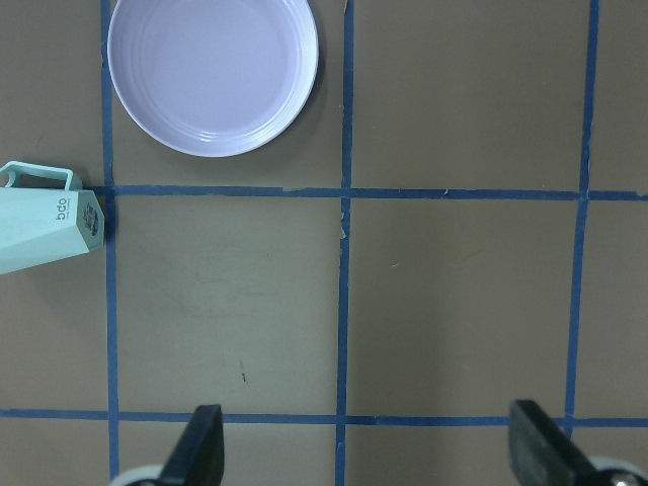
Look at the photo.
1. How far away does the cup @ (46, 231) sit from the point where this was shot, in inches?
I'd estimate 16.5 in.
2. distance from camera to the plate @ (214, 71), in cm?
About 46.6 cm from the camera.
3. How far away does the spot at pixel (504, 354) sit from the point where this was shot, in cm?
49.1 cm.
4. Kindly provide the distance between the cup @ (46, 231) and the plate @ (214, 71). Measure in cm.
roughly 21.7 cm
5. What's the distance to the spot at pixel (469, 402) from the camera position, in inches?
19.5 in or so.
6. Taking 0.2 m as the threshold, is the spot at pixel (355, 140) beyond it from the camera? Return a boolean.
True
